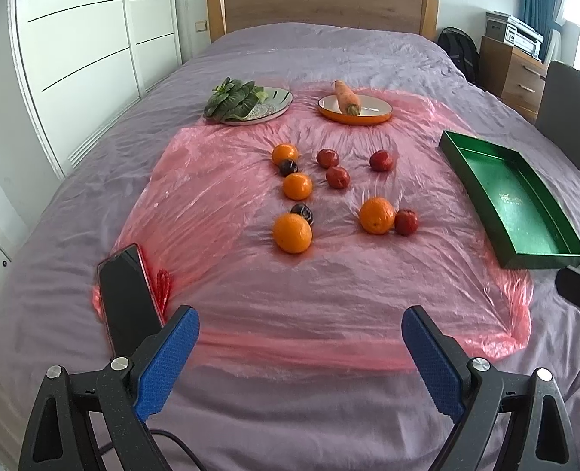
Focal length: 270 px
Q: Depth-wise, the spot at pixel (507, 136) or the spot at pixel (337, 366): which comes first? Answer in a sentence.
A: The spot at pixel (337, 366) is in front.
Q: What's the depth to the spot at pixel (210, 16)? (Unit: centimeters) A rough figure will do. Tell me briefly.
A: 125 centimetres from the camera.
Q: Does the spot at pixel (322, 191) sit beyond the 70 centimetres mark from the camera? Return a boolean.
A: False
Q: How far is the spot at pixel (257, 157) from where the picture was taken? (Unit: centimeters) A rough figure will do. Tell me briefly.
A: Depth: 40 centimetres.
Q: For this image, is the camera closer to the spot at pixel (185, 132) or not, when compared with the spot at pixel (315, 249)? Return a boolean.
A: False
